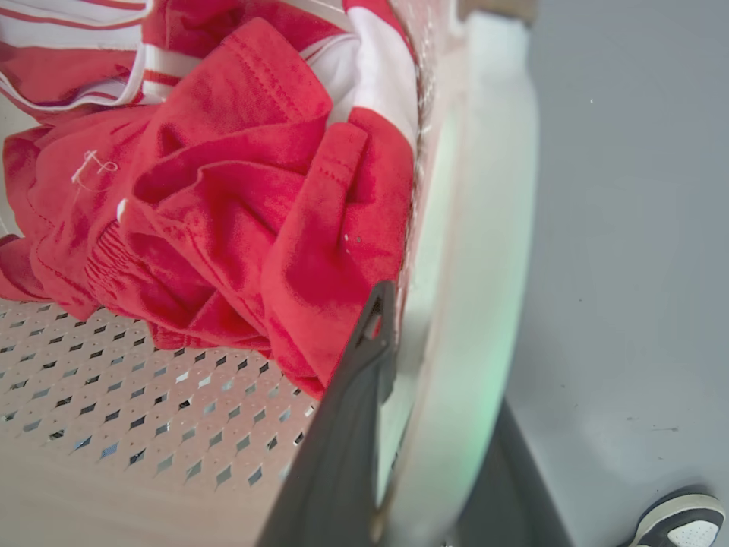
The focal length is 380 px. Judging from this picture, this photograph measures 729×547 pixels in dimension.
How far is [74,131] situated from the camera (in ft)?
0.68

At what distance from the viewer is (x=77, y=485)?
0.524 ft

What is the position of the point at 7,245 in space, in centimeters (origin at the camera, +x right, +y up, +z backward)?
(-21.7, 1.7, -24.0)

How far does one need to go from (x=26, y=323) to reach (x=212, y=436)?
0.480ft

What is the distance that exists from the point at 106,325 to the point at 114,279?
7.1 centimetres

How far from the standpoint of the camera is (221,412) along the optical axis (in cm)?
18.9

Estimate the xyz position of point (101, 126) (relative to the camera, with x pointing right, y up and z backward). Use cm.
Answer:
(-13.2, 7.4, -19.6)

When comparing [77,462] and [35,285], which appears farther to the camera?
[35,285]

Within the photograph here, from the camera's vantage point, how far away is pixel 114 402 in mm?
194

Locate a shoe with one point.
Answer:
(678,521)

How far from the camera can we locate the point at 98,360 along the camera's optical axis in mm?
214

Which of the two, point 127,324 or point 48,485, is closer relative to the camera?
point 48,485

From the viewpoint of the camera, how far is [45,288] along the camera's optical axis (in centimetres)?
22.9

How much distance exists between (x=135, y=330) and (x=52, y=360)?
4.2 centimetres

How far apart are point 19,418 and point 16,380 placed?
27mm

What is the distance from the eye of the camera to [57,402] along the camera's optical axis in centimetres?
19.4

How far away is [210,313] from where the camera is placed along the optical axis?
182 millimetres
